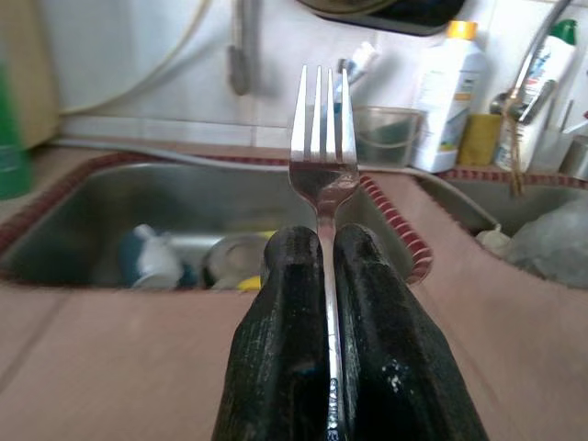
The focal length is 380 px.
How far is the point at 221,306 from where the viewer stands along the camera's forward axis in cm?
27.0

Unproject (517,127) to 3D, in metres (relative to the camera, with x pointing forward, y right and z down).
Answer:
(0.626, 0.377, -0.153)

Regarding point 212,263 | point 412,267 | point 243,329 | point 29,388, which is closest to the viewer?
point 243,329

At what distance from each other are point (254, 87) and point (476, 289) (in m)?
0.447

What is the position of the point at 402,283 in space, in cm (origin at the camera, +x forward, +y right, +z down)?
(7.4, 2.1, 1.3)

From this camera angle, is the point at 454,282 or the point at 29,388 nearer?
the point at 29,388

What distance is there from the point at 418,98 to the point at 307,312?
0.588 m

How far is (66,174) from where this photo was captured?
0.458 meters

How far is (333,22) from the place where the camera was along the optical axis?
56.5cm

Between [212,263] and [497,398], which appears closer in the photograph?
[497,398]

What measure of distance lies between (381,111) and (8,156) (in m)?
0.455

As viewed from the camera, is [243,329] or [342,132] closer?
[243,329]

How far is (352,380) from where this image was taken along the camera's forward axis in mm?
64

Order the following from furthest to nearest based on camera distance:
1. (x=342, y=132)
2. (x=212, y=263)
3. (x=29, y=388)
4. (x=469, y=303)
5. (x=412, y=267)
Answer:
(x=212, y=263) → (x=412, y=267) → (x=469, y=303) → (x=29, y=388) → (x=342, y=132)

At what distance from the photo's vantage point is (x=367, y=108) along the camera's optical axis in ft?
1.765

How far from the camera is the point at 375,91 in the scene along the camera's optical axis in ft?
2.035

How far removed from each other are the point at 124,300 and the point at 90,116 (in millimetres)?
432

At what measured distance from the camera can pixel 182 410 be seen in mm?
195

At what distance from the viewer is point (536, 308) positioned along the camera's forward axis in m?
0.304

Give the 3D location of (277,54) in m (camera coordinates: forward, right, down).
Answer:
(0.576, -0.031, -0.253)

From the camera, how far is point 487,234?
0.653 meters

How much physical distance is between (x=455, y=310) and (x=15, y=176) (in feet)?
1.454

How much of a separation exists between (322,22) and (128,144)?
1.131 ft
